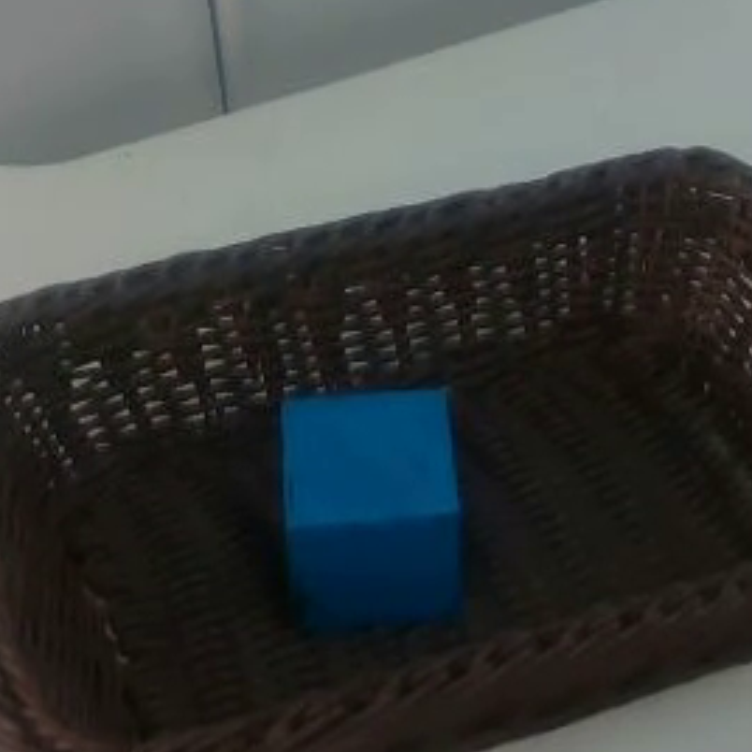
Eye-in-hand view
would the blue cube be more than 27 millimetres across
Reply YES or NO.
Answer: YES
